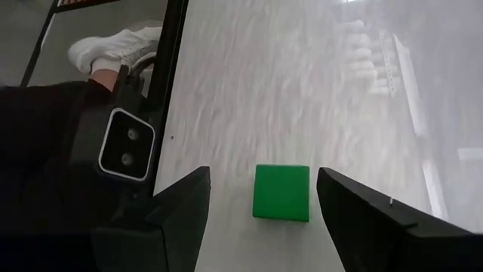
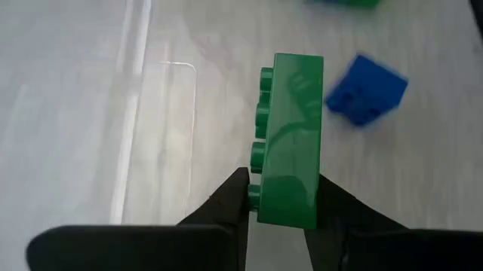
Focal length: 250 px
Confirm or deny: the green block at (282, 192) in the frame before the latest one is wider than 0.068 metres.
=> no
